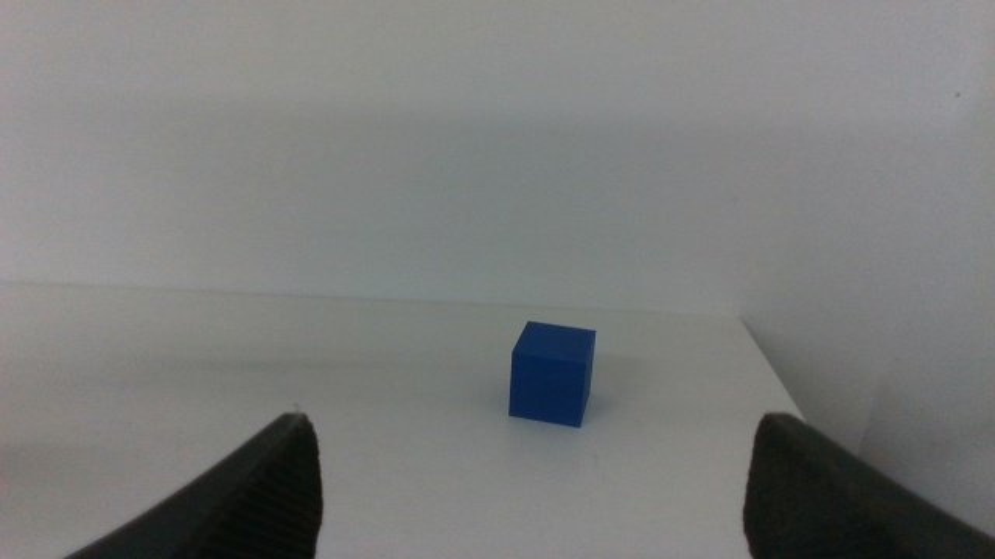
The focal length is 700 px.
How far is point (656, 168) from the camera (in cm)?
60.6
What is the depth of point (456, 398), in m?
0.509
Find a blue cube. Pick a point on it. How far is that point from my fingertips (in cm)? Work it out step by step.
Where the fingertips would meet: at (530, 472), depth ~ 11.9 cm
Blue cube: at (554, 373), depth ~ 46.1 cm
Ahead = object depth - fingertip depth = 46.1 - 11.9 = 34.2 cm
Right of the fingertips ~ 3.7 cm
Down from the fingertips ~ 2.7 cm
Straight-line distance = sqrt(ahead**2 + right**2 + down**2) = sqrt(34.2**2 + 3.7**2 + 2.7**2) = 34.5 cm
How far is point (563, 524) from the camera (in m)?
0.388
